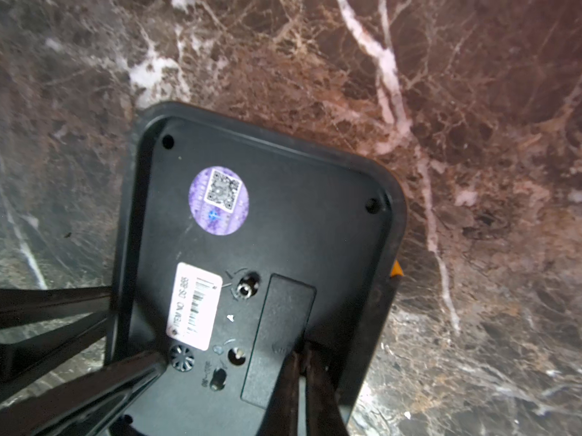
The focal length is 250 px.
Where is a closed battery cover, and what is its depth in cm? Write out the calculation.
Pixel: (279, 331)
Edges: (257, 406), (294, 281)
Apparent size = sqrt((294 - 257)^2 + (406 - 281)^2) = 130 px
Physical size: about 5.3 cm
Depth = focal length * physical size / apparent size = 250 * 5.3 / 130 = 10.2 cm
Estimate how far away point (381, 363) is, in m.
0.130
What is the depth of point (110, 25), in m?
0.121
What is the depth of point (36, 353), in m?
0.110
